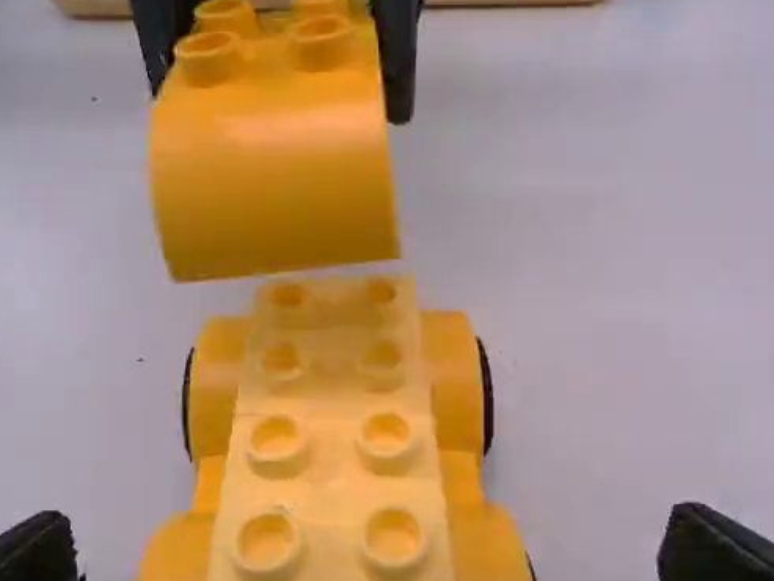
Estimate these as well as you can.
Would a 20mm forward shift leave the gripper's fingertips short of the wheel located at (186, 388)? Yes
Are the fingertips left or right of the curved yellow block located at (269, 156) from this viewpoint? Right
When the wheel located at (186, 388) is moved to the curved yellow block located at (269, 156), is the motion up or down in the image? Up
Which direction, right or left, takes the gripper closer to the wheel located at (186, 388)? Left
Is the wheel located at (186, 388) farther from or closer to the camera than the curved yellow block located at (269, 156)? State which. Farther
